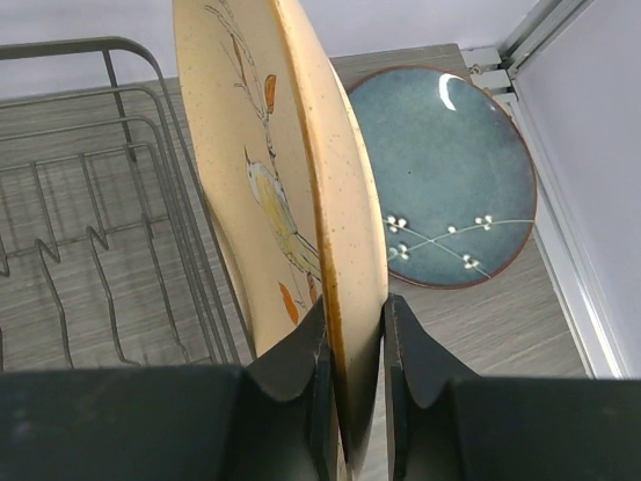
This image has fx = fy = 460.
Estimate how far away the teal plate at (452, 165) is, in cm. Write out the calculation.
Real span: about 20.9 cm
Edges: (426, 68), (476, 283)
Span in pixels = sqrt((476 - 426)^2 + (283 - 68)^2) = 221 px
Distance from the camera = focal length * real span / span in pixels = 460 * 20.9 / 221 = 43.5 cm
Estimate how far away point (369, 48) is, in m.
0.439
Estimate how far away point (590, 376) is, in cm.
43.9
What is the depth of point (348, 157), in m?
0.103
